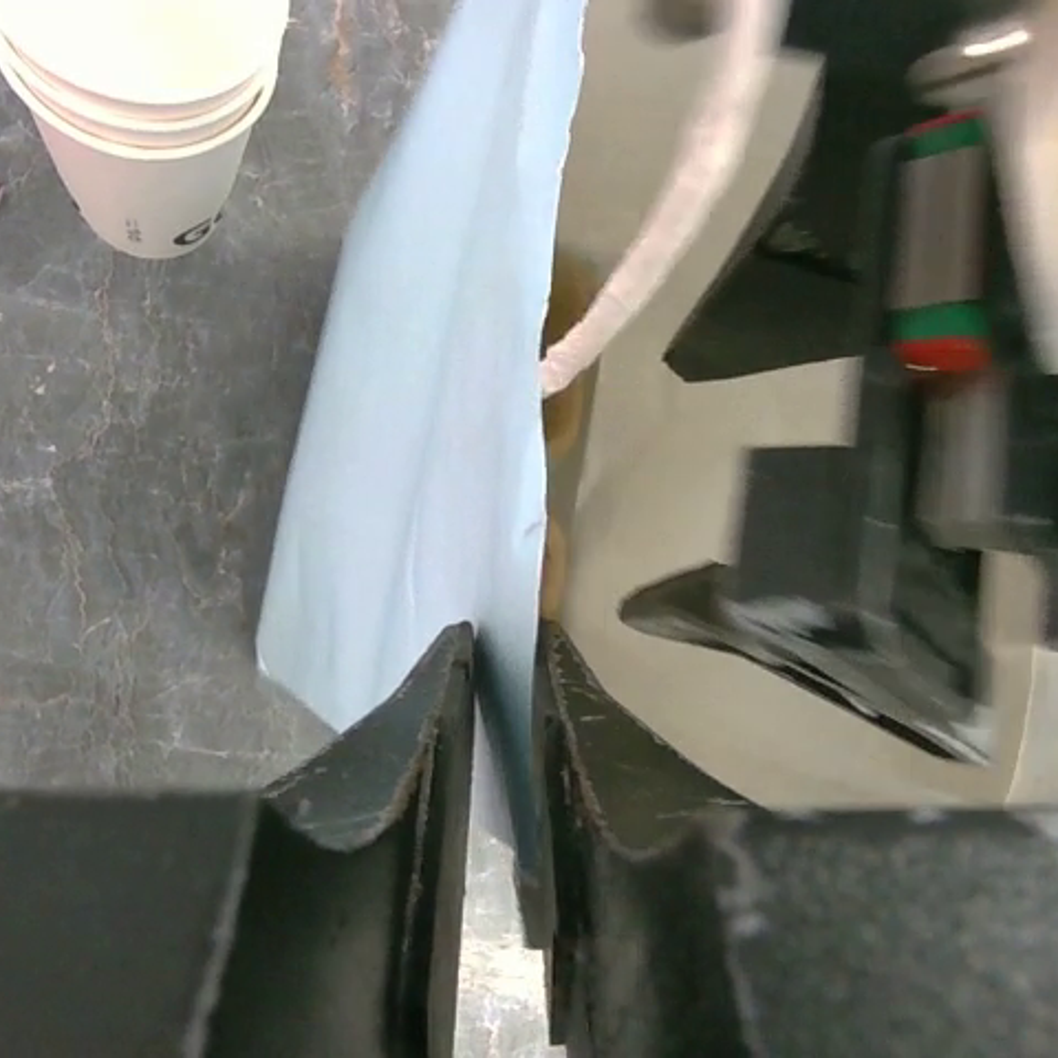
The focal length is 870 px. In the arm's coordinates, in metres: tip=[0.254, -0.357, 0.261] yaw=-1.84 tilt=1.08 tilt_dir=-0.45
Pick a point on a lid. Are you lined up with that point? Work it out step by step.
Lid: at (148, 54)
Spot straight below the gripper: (501, 640)
Offset right in the image ≈ -0.075 m
Offset up in the image ≈ 0.173 m
Image right, in the arm's axes = (cos(yaw), sin(yaw)) = (cos(-1.84), sin(-1.84)) = (-0.266, -0.964)
Image up, in the arm's axes = (-sin(yaw), cos(yaw)) = (0.964, -0.266)
Move = offset right × image right + offset up × image up = -0.075 × (-0.266, -0.964) + 0.173 × (0.964, -0.266) = (0.187, 0.026) m
Target = tip + move = (0.254, -0.357) + (0.187, 0.026) = (0.441, -0.331) m
Distance to move = √(0.187² + 0.026²) = 0.189 m
Lined up (within 0.02 m)? 0.189 ≥ 0.02, so no
